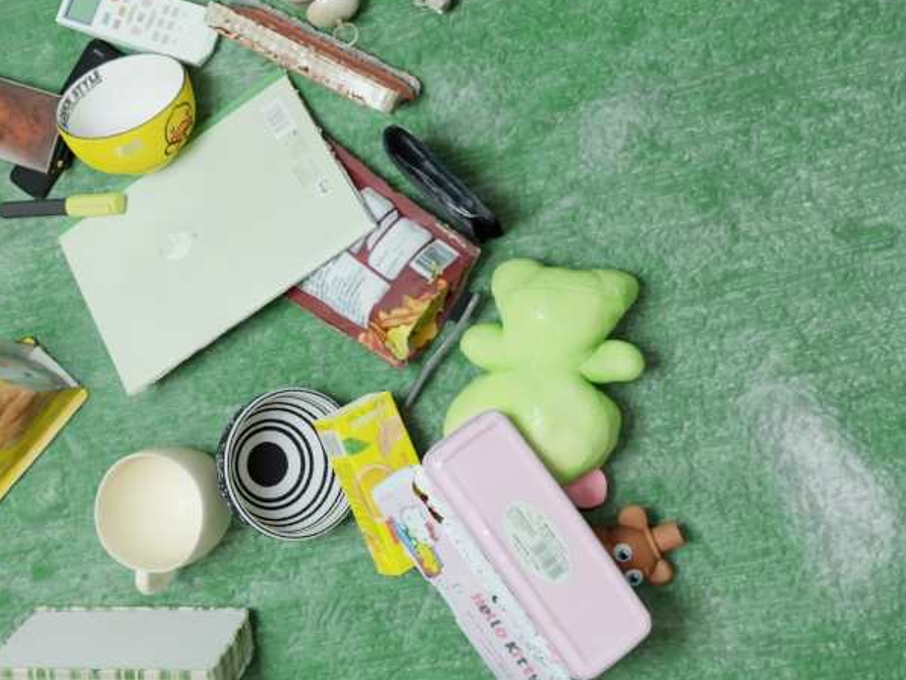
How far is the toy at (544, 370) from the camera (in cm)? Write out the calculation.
Edges: (630, 273), (556, 480)
True size parallel to the image plane ≈ 17.0 cm
Size in the image = sqrt((630 - 556)^2 + (480 - 273)^2) = 220 px
Focal length ≈ 1390 px
Depth = focal length * true size / size in the image = 1390 * 17.0 / 220 = 107.4 cm
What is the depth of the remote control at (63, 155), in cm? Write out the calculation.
Edges: (113, 44), (25, 192)
True size parallel to the image plane ≈ 15.2 cm
Size in the image = sqrt((113 - 25)^2 + (192 - 44)^2) = 172 px
Depth = focal length * true size / size in the image = 1390 * 15.2 / 172 = 122.8 cm
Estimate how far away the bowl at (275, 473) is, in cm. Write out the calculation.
Edges: (282, 387), (282, 540)
True size parallel to the image plane ≈ 12.4 cm
Size in the image = 540 - 387 = 153 px
Depth = focal length * true size / size in the image = 1390 * 12.4 / 153 = 112.7 cm
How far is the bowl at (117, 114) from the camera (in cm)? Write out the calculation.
Edges: (56, 113), (196, 113)
True size parallel to the image plane ≈ 11.9 cm
Size in the image = 196 - 56 = 140 px
Depth = focal length * true size / size in the image = 1390 * 11.9 / 140 = 118.2 cm
